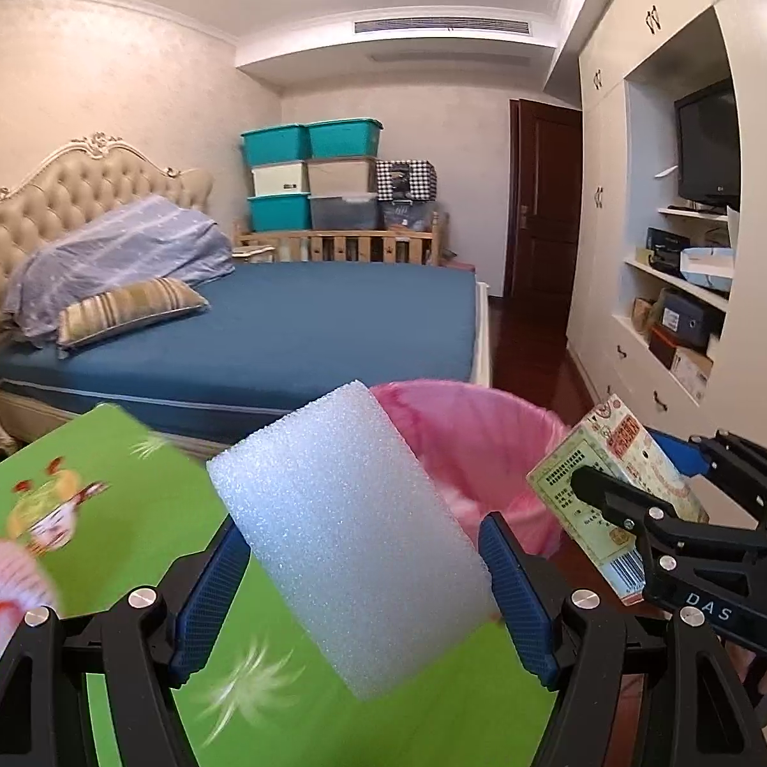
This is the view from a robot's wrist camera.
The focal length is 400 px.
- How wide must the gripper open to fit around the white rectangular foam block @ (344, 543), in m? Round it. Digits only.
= 0.05
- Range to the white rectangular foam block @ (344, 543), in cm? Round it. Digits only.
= 10
